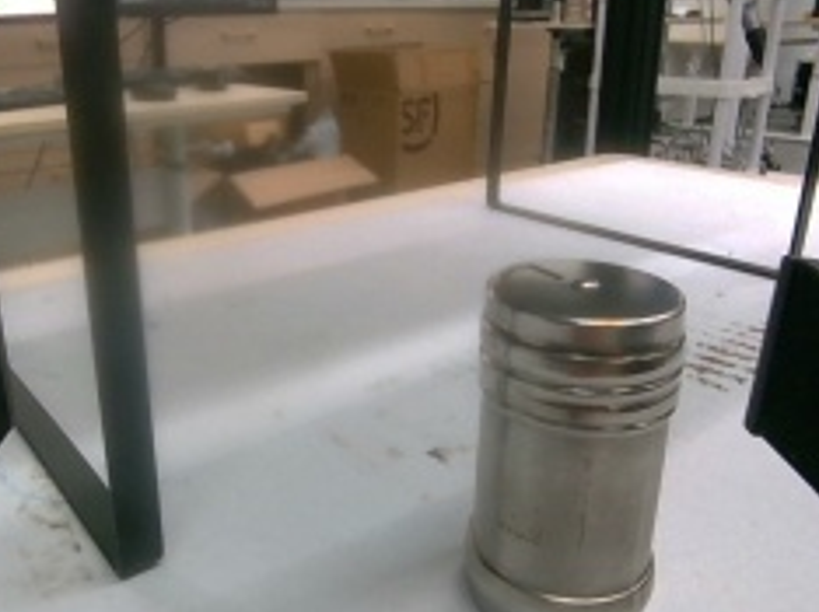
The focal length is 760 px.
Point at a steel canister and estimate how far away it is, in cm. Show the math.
Position in the image: (582, 316)
Opposite edges: (480, 450), (662, 462)
Size in pixels = √((662 − 480)² + (462 − 450)²) = 182 px
Physical size ≈ 3.7 cm
Distance from the camera = focal length × physical size / size in pixels = 760 × 3.7 / 182 = 15.5 cm
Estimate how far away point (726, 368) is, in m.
0.297
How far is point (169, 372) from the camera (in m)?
0.303
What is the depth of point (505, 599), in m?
0.169
